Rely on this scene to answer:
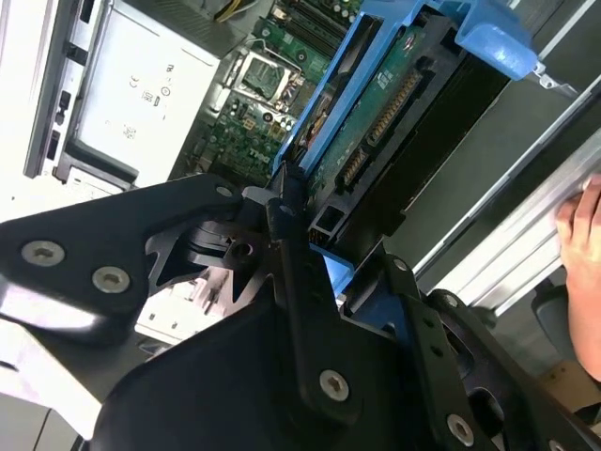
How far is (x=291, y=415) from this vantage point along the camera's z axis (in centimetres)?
6.2

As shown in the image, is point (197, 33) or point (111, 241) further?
point (197, 33)

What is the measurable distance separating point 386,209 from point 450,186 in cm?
28.6

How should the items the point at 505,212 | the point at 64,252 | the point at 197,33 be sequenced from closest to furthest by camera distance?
the point at 64,252 → the point at 197,33 → the point at 505,212

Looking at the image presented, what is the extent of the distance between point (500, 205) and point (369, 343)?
0.268m

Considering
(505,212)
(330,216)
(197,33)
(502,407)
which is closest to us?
(502,407)

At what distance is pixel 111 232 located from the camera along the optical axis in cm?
7.7

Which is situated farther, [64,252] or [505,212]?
[505,212]

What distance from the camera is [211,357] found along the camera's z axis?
66mm

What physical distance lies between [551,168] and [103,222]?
0.317 meters

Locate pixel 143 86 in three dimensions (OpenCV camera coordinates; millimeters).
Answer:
(-114, -100, 271)

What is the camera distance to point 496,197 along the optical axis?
0.302m

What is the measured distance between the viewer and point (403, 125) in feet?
0.359

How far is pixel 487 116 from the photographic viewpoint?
38.2 centimetres

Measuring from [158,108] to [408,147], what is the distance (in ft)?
0.745

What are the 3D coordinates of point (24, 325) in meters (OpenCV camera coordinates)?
(-0.046, 0.017, 0.062)

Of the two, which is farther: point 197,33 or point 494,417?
point 197,33

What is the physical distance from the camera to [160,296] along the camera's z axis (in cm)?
60.2

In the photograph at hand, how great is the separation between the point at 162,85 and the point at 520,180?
28.4cm

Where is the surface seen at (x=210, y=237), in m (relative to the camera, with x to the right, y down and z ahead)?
(-0.025, 0.004, 0.107)

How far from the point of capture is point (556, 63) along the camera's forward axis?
261 mm

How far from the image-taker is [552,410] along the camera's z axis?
0.088m

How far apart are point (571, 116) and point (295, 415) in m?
0.309
